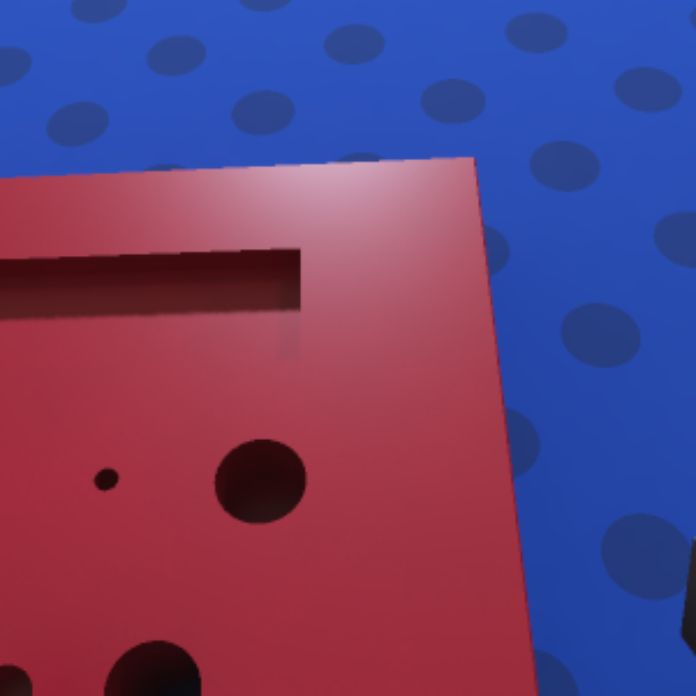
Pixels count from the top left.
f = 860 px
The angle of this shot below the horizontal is 57°.
